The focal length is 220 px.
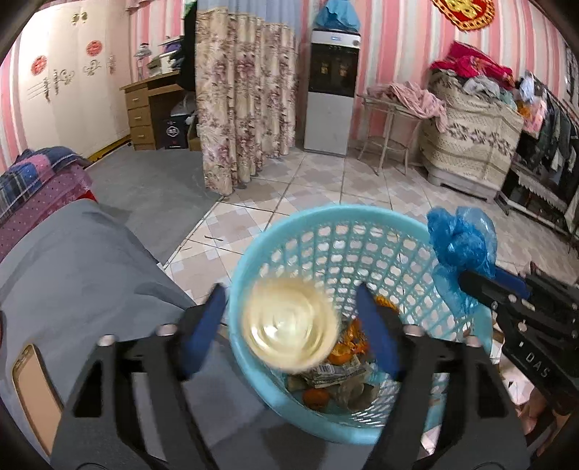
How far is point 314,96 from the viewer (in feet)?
4.721

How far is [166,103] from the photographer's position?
5.470 ft

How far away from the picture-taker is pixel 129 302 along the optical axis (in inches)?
6.06

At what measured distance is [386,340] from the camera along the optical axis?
0.237 feet

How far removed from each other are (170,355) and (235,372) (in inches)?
3.58

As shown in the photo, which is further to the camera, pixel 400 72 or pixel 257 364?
pixel 400 72

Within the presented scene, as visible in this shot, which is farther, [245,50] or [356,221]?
[245,50]

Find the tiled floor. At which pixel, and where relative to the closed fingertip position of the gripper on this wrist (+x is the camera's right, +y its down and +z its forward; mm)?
(326, 181), offset (232, -341, 1237)

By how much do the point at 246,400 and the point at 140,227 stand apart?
3.739 ft

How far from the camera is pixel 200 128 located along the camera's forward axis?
87.0 centimetres

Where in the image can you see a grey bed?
(72, 275)

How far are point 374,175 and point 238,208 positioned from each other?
98.7 centimetres

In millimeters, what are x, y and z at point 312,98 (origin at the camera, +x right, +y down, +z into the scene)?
(176, -978, 1451)

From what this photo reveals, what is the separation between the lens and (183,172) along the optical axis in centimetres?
142.0

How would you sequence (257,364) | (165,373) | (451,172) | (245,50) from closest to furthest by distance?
(165,373) < (257,364) < (245,50) < (451,172)

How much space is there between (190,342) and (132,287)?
14.8 cm

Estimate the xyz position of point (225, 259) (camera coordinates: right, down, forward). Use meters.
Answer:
(-0.251, 0.115, 0.852)

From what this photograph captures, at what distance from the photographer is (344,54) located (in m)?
1.197

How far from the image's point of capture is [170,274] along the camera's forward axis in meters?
0.775
